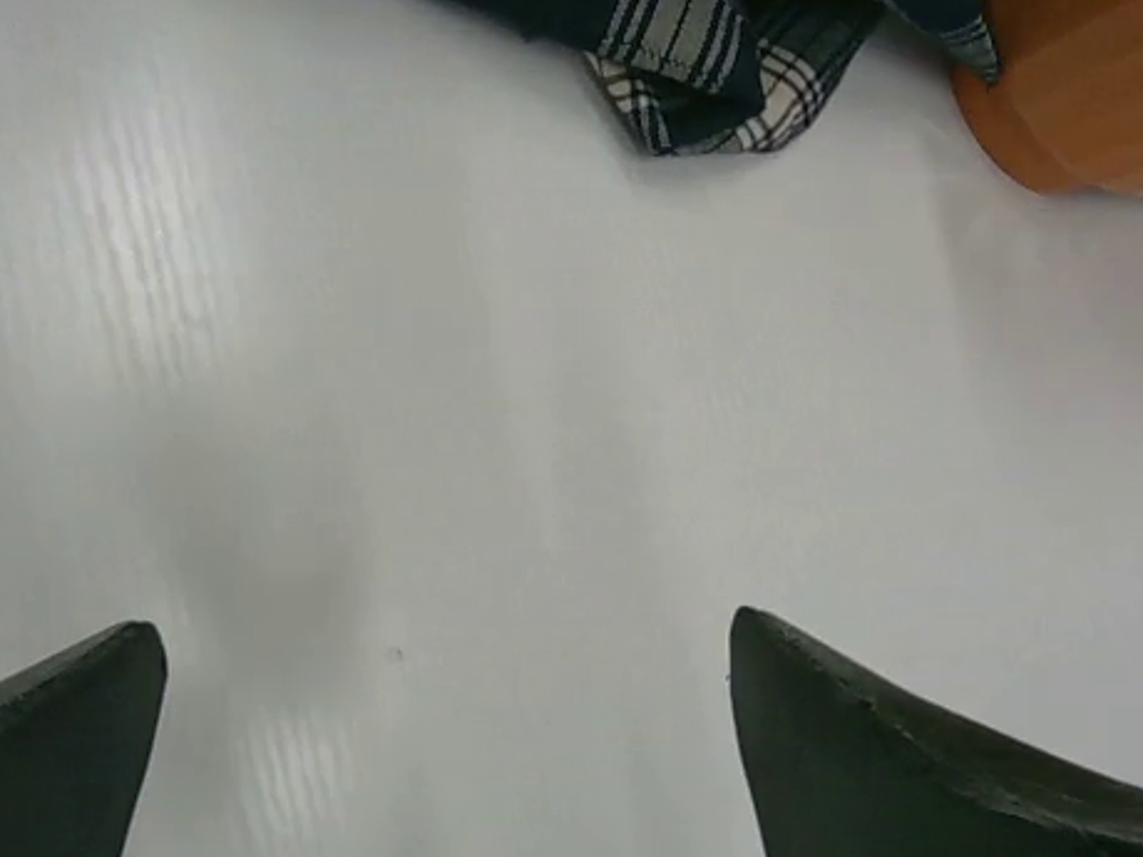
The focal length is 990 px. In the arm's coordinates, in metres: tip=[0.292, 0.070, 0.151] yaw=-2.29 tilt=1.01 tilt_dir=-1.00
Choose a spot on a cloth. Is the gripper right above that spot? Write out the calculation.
Cloth: at (716, 23)
Where the gripper would land: (271, 622)
Error right in the picture ≈ 0.121 m
Error up in the picture ≈ 0.175 m
Picture right, in the arm's axes = (cos(yaw), sin(yaw)) = (cos(-2.29), sin(-2.29)) = (-0.659, -0.752)
Picture up, in the arm's axes = (-sin(yaw), cos(yaw)) = (0.752, -0.659)
Move = error right · picture right + error up · picture up = 0.121 · (-0.659, -0.752) + 0.175 · (0.752, -0.659) = (0.052, -0.206) m
New position = tip + move = (0.292, 0.070) + (0.052, -0.206) = (0.344, -0.136) m
Distance to move = √(0.052² + (-0.206)²) = 0.212 m
Lined up (within 0.02 m)? 0.212 ≥ 0.02, so no
